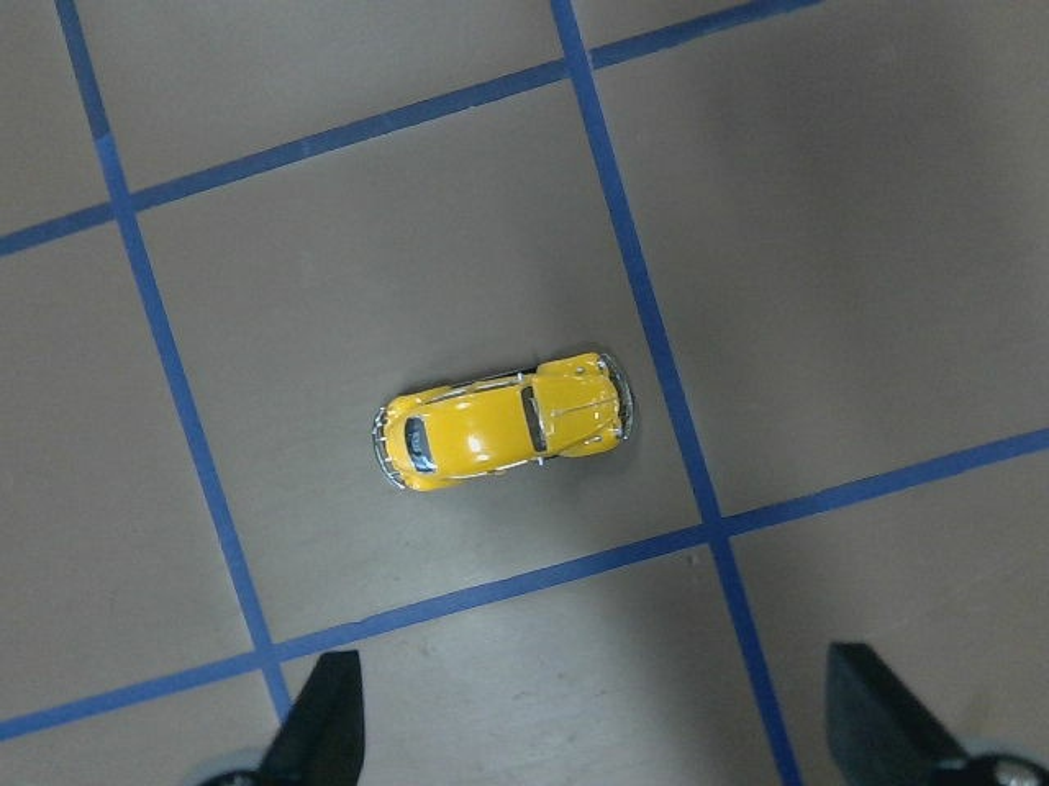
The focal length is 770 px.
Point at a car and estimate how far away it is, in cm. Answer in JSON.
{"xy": [438, 438], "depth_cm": 36.8}
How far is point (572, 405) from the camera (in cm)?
37.4
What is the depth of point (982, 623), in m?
0.39
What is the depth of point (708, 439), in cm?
39.0
